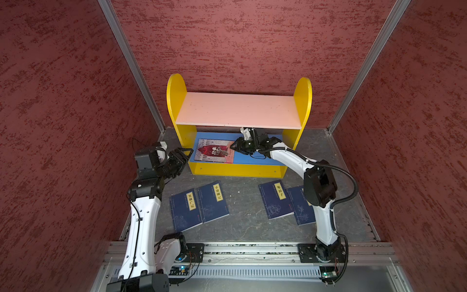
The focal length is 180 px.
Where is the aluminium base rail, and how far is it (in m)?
(372, 255), 0.769 m
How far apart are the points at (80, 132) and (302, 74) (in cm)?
102.3
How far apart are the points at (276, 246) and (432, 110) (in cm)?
78.3
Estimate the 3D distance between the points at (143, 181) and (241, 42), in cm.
72.5
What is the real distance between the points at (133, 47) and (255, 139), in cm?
74.8
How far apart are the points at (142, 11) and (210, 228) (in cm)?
99.6
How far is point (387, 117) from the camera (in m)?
0.803
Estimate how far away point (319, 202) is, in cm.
54.6
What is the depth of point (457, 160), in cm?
54.6
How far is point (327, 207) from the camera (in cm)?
57.9
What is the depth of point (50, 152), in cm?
52.7
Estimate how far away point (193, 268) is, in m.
0.718
